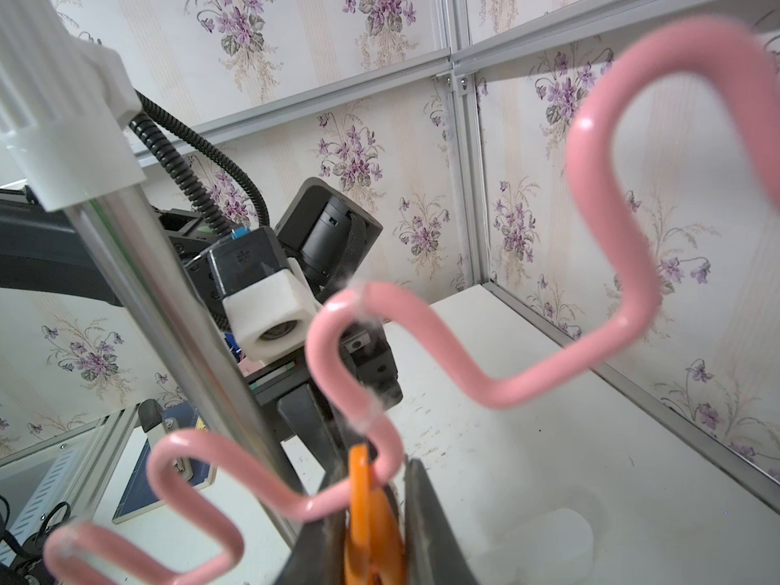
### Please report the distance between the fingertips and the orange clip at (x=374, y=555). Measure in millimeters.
Approximately 25 mm

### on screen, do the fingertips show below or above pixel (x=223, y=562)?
Above

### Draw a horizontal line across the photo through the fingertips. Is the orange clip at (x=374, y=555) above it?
No

